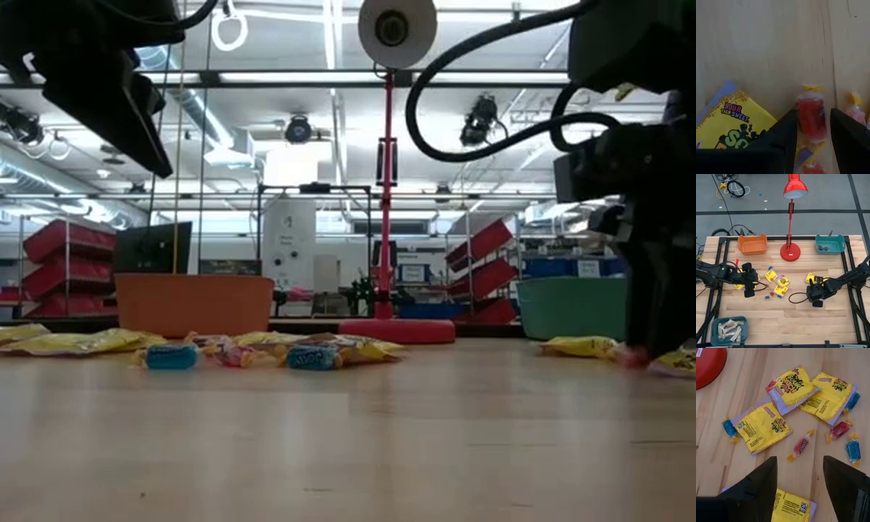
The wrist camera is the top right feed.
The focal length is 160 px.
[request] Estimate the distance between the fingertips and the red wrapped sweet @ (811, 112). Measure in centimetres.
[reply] 0.2 centimetres
